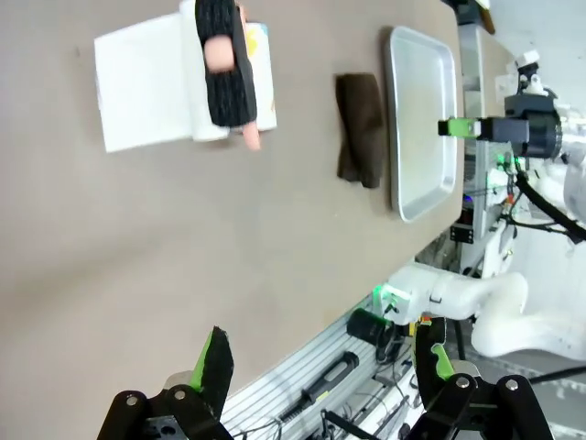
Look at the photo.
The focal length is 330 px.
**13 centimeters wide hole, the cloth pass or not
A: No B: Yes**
B

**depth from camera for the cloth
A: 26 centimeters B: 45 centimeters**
B

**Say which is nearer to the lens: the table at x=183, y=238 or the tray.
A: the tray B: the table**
B

